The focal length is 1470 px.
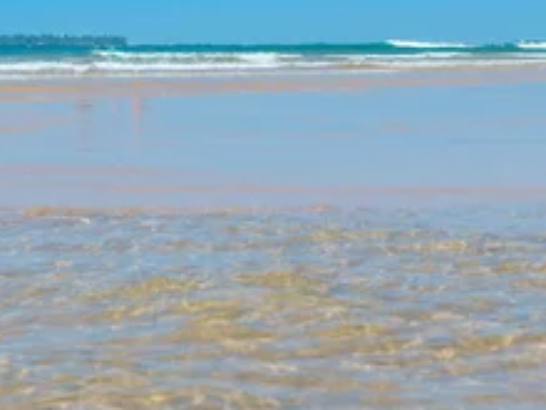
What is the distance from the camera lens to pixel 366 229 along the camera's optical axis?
310 inches

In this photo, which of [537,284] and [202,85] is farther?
[202,85]

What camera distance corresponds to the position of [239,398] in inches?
164

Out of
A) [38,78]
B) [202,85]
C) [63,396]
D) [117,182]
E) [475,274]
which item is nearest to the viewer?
[63,396]

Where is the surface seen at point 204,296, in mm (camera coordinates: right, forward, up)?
(-266, 5820, -360)

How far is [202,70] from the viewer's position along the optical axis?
48.9m

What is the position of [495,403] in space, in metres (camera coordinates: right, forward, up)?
(0.61, 4.03, -0.55)

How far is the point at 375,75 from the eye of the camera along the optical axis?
142 feet

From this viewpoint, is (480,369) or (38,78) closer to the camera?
(480,369)

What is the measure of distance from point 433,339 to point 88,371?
1.16 meters

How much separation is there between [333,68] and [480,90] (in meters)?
22.4

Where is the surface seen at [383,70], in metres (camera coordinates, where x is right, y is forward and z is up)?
(3.74, 49.52, 4.54)

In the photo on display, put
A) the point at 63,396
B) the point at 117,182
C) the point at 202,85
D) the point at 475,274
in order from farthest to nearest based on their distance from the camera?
the point at 202,85, the point at 117,182, the point at 475,274, the point at 63,396

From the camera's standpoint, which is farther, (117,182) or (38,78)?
(38,78)

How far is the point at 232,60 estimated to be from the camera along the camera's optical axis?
219 ft

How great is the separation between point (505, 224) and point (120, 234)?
6.84 feet

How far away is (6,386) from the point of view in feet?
14.3

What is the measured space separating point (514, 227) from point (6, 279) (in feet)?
9.47

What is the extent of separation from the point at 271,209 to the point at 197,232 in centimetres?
114

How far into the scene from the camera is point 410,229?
7838 mm

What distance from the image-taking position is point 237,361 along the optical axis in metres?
4.65

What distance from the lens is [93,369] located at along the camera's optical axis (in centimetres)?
458

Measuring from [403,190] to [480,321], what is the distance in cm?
499
